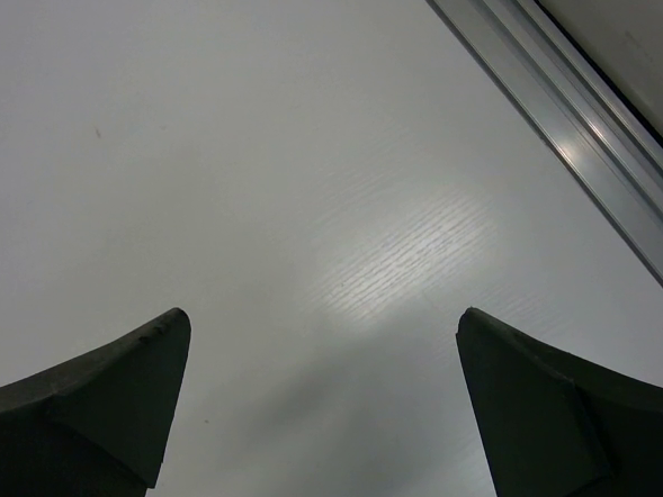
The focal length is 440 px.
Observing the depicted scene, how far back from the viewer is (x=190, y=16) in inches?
14.11

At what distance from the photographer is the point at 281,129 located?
33.7 cm

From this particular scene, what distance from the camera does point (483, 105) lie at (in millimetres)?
322

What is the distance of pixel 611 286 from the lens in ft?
0.971

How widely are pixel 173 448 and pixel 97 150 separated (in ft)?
0.783

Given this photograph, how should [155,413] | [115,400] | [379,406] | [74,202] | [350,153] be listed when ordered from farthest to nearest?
1. [74,202]
2. [350,153]
3. [379,406]
4. [155,413]
5. [115,400]

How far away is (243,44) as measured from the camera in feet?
1.147

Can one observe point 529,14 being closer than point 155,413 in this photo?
No

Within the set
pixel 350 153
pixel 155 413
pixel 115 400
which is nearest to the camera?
pixel 115 400

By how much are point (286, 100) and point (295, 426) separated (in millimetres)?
241

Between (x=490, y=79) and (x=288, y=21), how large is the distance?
6.36 inches

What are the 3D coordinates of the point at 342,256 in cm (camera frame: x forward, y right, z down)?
(31.9, 0.8, 0.6)

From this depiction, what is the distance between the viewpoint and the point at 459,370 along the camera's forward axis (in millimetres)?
300

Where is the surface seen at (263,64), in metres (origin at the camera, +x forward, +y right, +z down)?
(0.346, -0.053, -0.144)

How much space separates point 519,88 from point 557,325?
17.2 cm

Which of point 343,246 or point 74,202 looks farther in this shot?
point 74,202

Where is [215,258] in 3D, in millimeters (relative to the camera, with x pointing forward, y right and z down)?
(330, -87, 7)

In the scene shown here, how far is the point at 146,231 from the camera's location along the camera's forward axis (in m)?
0.340

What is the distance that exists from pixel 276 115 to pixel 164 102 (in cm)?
9.3

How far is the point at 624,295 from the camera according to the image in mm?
294

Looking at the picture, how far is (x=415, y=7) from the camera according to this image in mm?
337

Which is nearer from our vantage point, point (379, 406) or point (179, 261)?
point (379, 406)

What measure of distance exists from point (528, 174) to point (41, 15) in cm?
42.1
